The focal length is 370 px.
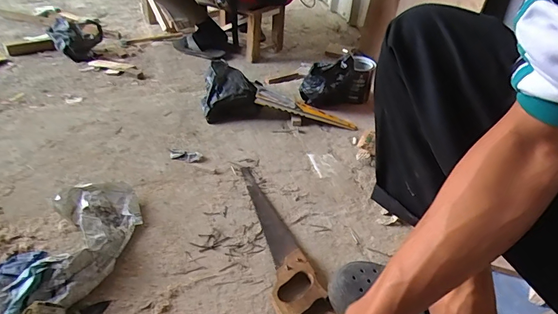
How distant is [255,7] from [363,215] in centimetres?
99.0

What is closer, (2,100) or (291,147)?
(291,147)

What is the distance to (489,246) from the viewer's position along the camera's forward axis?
0.338 metres

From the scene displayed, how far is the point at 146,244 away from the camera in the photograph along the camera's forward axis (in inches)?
29.35

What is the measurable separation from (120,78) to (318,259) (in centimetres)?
100.7

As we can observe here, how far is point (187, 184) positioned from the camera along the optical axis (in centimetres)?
88.8

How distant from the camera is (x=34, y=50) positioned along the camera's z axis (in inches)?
56.31

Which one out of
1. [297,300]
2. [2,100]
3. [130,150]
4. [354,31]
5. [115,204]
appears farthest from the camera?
[354,31]

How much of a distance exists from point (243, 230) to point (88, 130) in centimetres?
55.8

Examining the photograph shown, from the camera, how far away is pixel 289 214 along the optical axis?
0.831m

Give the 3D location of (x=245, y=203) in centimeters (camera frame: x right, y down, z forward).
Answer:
(-7.6, 10.5, 84.8)

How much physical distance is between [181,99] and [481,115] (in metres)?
0.963

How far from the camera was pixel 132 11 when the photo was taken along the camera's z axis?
76.38 inches

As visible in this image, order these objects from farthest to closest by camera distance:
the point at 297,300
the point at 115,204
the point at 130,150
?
1. the point at 130,150
2. the point at 115,204
3. the point at 297,300

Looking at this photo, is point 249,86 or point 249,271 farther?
point 249,86

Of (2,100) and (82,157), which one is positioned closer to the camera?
(82,157)

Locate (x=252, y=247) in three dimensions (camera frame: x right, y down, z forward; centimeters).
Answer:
(-5.3, 18.2, 75.4)

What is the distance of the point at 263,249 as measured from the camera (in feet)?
2.463

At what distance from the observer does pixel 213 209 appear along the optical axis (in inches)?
32.71

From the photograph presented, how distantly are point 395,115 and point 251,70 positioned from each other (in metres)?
1.081

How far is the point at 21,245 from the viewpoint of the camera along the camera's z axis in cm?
72.0

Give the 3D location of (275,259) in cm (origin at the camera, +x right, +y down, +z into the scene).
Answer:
(-0.6, 20.0, 73.6)

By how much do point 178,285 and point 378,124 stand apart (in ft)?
1.470
